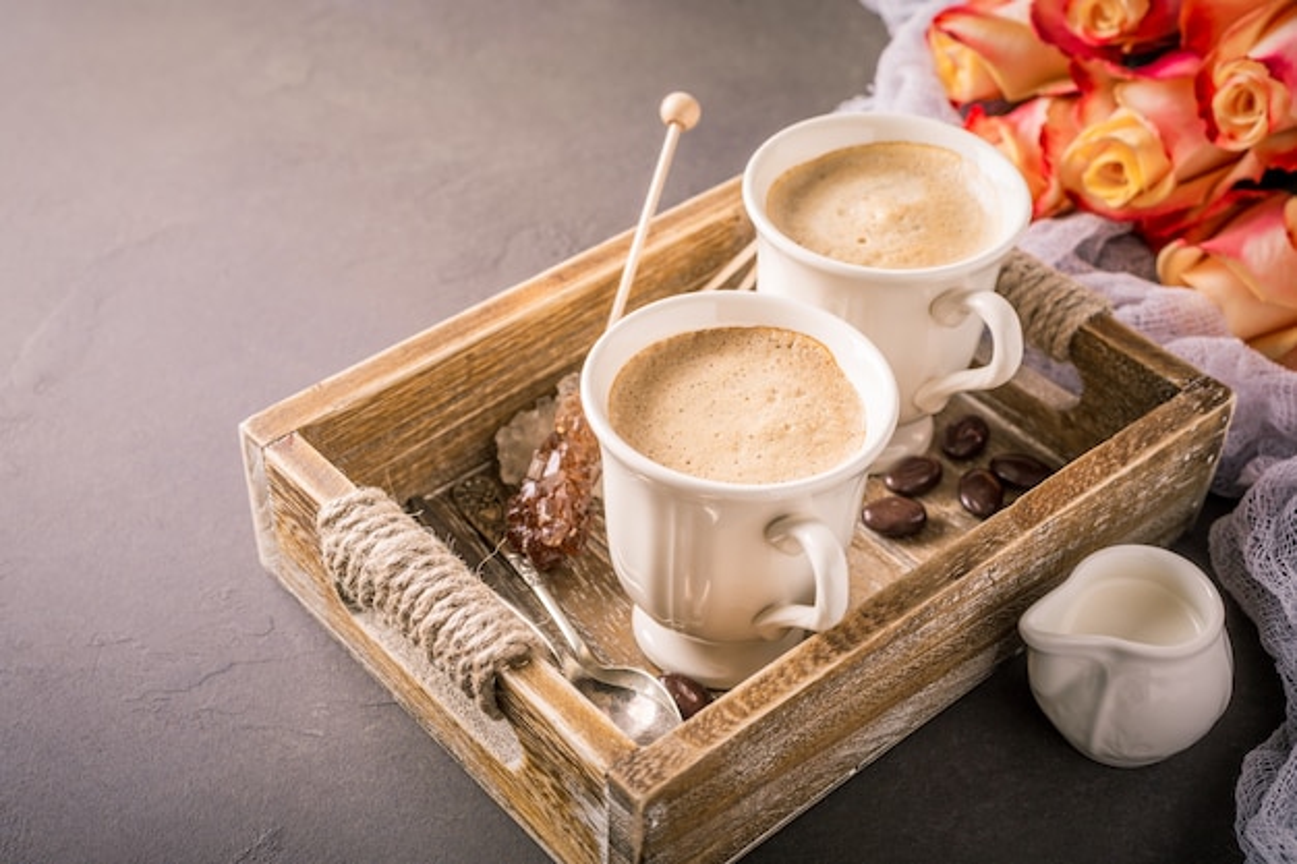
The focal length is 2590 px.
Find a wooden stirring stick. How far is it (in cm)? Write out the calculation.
Position in the image: (676, 125)
Edge pixels: (610, 326), (686, 94)
Size in the image = sqrt((686 - 610)**2 + (326 - 94)**2) = 244 px
Actual size ~ 7.2 cm
Distance from the camera = focal length * actual size / size in the image = 2590 * 7.2 / 244 = 76.4 cm
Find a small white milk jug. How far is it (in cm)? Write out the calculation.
Position in the image: (1130, 655)
Edge pixels: (1128, 545), (1134, 765)
Size in the image = sqrt((1134 - 1128)**2 + (765 - 545)**2) = 220 px
Actual size ~ 5.9 cm
Distance from the camera = focal length * actual size / size in the image = 2590 * 5.9 / 220 = 69.5 cm
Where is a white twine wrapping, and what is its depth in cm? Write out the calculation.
Position in the image: (423, 591)
Edge pixels: (326, 504), (508, 668)
Size in the image = sqrt((508 - 326)**2 + (668 - 504)**2) = 245 px
Actual size ~ 6.4 cm
Distance from the camera = focal length * actual size / size in the image = 2590 * 6.4 / 245 = 67.7 cm
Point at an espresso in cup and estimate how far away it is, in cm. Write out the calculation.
Position in the image: (738, 405)
Edge pixels: (610, 396), (862, 415)
Size in the image = sqrt((862 - 610)**2 + (415 - 396)**2) = 253 px
Actual size ~ 6.7 cm
Distance from the camera = focal length * actual size / size in the image = 2590 * 6.7 / 253 = 68.6 cm
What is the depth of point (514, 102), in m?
0.997
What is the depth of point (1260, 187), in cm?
84.8
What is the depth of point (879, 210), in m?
0.756
